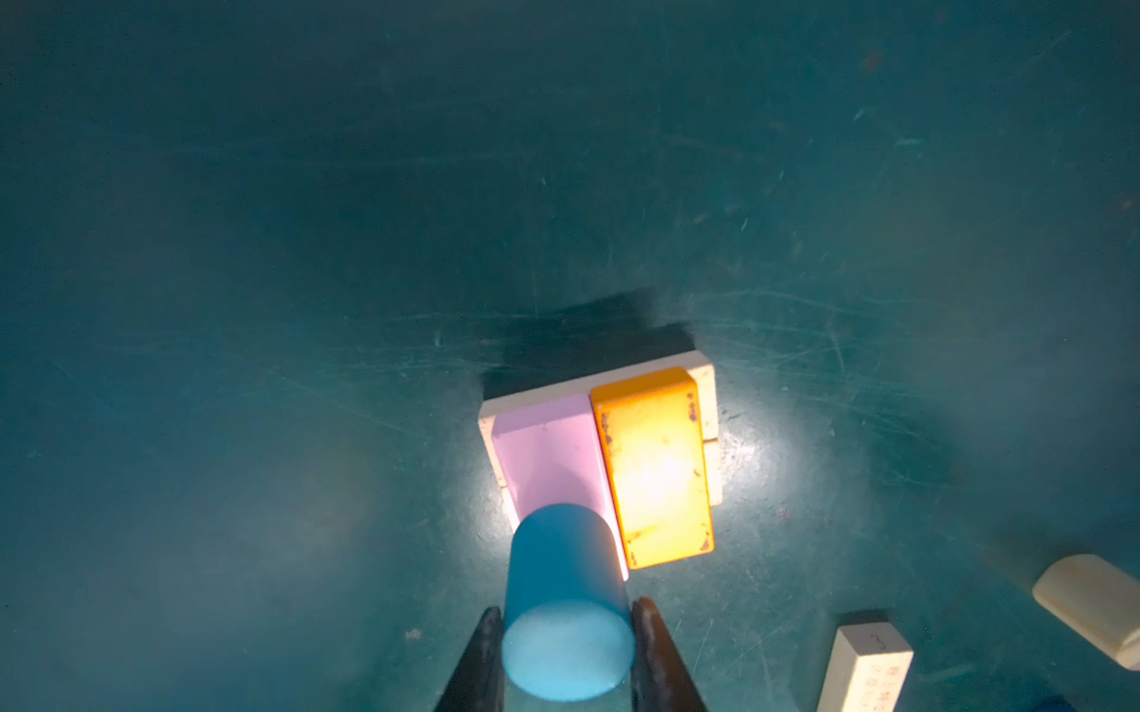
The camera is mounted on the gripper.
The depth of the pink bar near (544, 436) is 11.9 cm.
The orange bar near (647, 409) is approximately 3.0 cm in width.
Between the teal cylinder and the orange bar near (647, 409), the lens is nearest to the teal cylinder.
